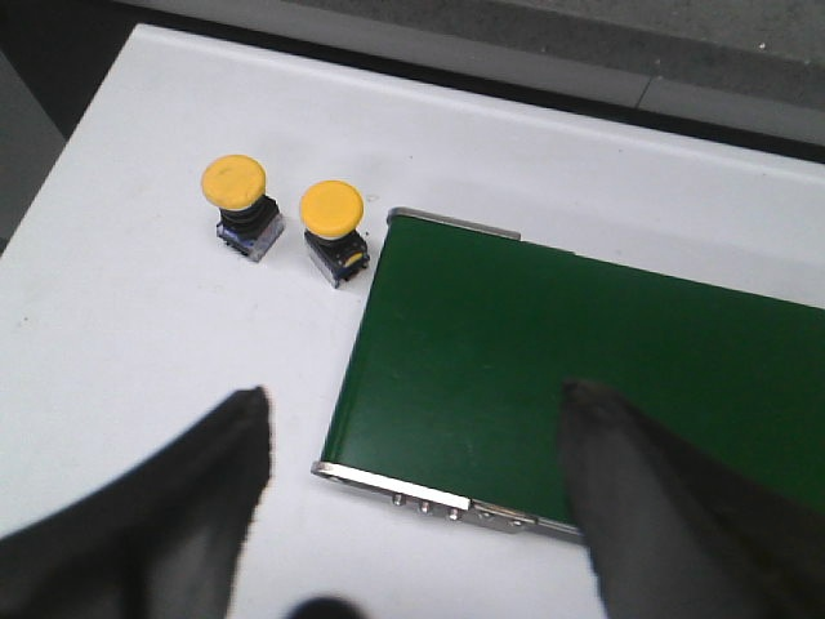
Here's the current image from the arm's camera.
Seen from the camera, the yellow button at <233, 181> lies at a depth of 38 centimetres.
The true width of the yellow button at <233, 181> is 4 centimetres.
